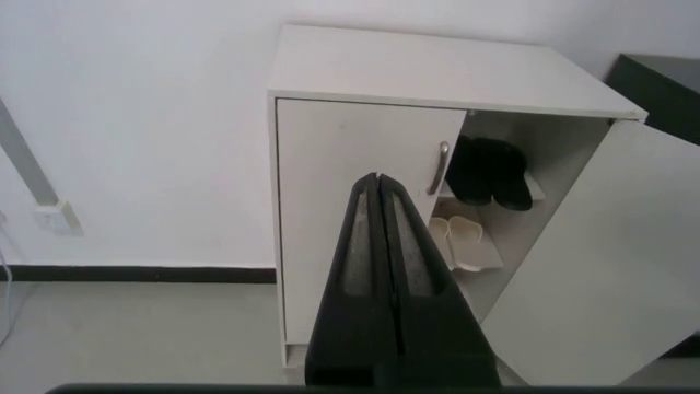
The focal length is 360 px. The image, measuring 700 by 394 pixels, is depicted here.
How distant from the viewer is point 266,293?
1.107 meters

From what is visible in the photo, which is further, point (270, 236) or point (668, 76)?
point (270, 236)

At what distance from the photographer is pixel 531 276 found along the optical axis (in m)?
0.732

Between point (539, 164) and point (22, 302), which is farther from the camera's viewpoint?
point (22, 302)

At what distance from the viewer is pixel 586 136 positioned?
59.0 centimetres

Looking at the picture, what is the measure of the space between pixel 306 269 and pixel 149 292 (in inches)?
26.53

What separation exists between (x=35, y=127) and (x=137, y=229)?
321 millimetres

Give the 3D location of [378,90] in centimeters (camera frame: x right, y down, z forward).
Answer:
(4.1, -14.3, 45.9)

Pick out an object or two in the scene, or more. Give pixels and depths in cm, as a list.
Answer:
- door [596, 263]: 60.7 cm

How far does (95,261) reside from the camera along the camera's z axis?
102.5 cm

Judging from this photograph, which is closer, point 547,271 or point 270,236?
point 547,271

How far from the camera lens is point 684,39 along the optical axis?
28.33 inches

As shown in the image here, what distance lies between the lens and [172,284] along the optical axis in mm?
1093

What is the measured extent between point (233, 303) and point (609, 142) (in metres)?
0.996

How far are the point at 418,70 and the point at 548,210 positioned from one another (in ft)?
1.262

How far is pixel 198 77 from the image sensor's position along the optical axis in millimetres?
701

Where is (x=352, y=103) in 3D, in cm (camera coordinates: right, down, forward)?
(0.7, -12.3, 44.8)

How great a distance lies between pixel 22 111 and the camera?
726 millimetres
